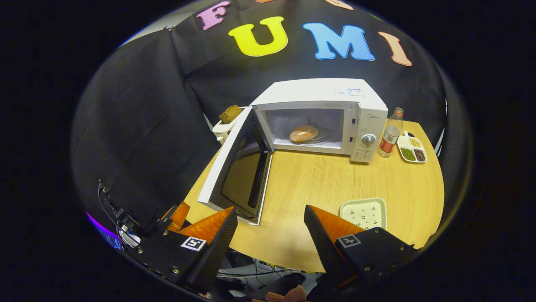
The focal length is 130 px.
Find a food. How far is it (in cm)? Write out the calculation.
Location: (304, 133)
Edge pixels: (289, 137), (317, 129)
Span in the image = √((317 − 289)² + (137 − 129)²) = 29 px
True span ≈ 11.2 cm
Depth = focal length × true span / span in the image = 130 × 11.2 / 29 = 50.2 cm
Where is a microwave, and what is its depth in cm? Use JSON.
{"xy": [320, 115], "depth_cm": 59.1}
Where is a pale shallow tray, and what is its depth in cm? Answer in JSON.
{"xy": [363, 212], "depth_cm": 28.6}
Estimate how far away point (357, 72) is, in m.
0.434
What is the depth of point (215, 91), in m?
0.742
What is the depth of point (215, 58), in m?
0.554
